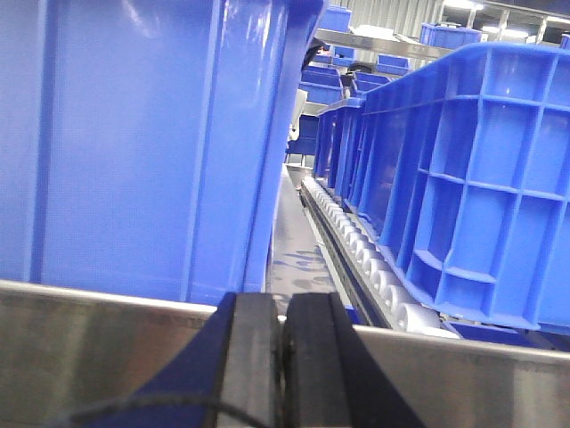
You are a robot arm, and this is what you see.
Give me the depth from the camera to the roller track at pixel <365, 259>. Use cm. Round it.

42

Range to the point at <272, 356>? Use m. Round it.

0.08

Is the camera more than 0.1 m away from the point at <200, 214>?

yes

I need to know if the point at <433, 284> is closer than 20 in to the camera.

yes

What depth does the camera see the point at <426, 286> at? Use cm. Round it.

27

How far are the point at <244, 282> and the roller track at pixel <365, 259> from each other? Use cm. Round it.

21

